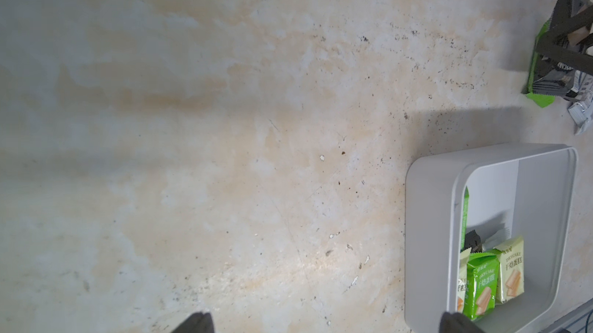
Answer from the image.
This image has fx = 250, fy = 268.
### How far must I translate sideways so my jaws align with the green packet at x=483, y=264 in cm?
right: 17.7 centimetres

### How far must you still advance to be level with the green packet at x=483, y=264 in cm?
12.7 centimetres

